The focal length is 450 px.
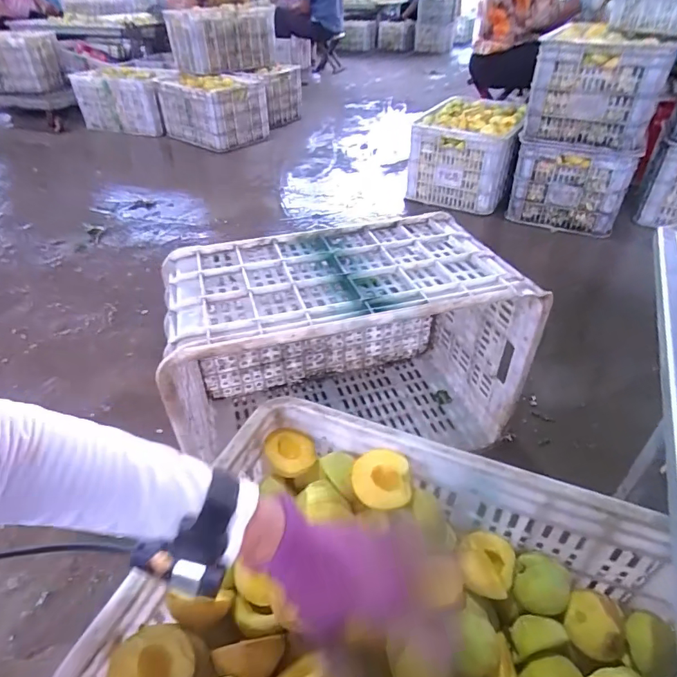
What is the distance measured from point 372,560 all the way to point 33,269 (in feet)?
4.795

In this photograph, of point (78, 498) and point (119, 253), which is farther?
point (119, 253)

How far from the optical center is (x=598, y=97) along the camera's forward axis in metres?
1.319

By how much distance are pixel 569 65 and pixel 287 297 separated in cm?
123.9

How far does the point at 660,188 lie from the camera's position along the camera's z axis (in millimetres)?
1537

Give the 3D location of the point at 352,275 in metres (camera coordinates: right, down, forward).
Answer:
(0.021, -0.093, 0.654)

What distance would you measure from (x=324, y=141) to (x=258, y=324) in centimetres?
210.6

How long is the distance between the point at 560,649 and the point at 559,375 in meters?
2.045

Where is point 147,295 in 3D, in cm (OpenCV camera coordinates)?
(-53.4, -11.9, 124.8)

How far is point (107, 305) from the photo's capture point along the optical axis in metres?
1.220

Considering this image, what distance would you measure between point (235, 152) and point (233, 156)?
50 mm

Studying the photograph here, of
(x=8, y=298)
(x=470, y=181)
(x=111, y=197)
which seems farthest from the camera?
(x=111, y=197)

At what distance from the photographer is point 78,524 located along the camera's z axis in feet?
0.940

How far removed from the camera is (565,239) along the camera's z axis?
160.5 cm

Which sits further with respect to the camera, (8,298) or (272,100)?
(272,100)

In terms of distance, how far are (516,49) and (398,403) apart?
1940mm

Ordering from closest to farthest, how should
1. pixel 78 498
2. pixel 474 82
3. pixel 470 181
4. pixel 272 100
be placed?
pixel 78 498
pixel 470 181
pixel 474 82
pixel 272 100

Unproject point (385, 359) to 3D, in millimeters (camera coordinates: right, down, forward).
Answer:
(106, 47, 998)

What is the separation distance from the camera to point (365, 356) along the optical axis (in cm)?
97.1

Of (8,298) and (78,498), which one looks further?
(8,298)

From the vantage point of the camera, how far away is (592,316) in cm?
204.2

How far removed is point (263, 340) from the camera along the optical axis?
0.517 meters

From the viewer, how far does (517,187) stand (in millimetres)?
1581
